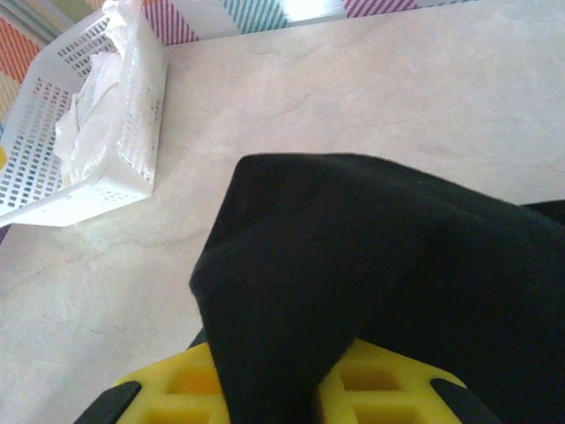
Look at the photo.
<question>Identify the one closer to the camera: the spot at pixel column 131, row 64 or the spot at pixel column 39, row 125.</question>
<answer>Going with the spot at pixel column 131, row 64.</answer>
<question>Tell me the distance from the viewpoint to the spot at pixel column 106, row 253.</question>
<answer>Roughly 48.2 cm.</answer>
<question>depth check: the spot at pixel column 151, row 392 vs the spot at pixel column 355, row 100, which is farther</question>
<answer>My answer is the spot at pixel column 355, row 100.</answer>
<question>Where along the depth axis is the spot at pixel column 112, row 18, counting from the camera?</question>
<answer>51.7 cm, roughly.</answer>
